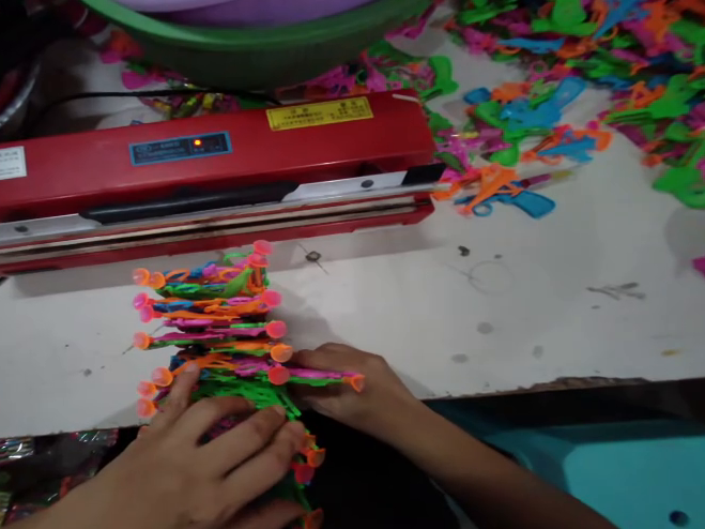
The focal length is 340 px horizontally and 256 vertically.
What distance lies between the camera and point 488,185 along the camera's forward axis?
0.449 m

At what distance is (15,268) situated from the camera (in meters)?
0.232

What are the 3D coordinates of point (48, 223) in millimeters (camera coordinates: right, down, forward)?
(-238, -48, 214)

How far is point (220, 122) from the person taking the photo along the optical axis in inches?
11.53

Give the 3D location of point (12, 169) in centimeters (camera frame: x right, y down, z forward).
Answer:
(-28.6, -11.6, 22.3)

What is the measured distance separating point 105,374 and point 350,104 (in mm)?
407

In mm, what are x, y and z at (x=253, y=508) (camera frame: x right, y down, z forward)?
(-50, 178, 166)

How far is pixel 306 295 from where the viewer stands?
0.363m

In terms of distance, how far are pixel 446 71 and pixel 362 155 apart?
233 mm

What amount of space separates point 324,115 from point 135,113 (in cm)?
23.6

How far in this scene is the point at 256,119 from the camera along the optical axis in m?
0.306

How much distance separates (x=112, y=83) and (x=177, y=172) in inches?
10.05

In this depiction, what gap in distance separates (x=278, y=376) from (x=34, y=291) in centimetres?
30.0

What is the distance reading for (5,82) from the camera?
237 millimetres

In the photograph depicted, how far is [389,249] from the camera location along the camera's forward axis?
1.339 ft

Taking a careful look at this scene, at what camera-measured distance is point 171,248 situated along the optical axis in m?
0.284

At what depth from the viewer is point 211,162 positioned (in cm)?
28.3

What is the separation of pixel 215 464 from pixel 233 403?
43mm
